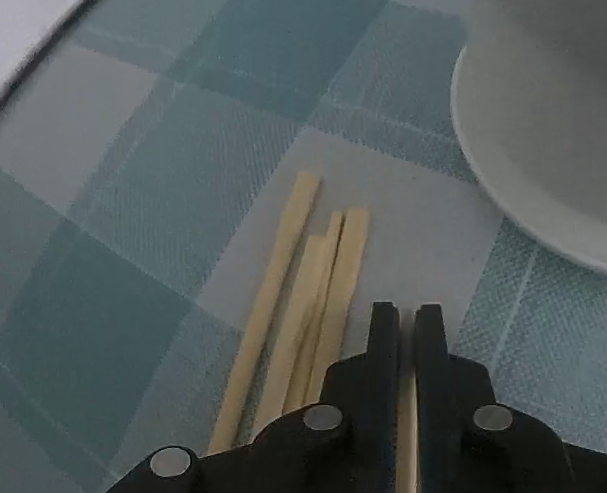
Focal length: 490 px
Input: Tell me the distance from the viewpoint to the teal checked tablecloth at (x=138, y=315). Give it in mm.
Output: 153
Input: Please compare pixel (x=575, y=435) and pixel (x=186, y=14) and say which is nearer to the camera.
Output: pixel (x=575, y=435)
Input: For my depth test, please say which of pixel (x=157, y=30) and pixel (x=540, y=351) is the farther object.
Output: pixel (x=157, y=30)
